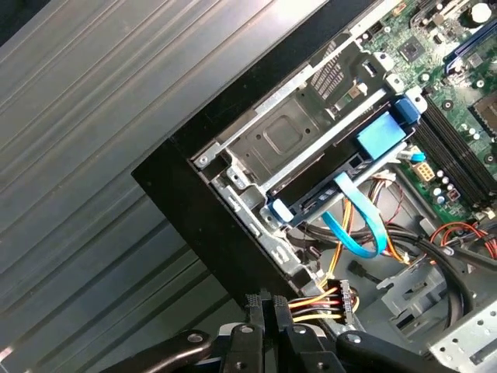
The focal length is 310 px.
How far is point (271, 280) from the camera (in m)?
0.196
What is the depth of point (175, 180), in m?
0.195
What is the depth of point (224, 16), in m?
0.361
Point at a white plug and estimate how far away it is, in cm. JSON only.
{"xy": [343, 298], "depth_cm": 17.5}
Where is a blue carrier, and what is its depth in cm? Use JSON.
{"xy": [382, 134], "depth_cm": 20.2}
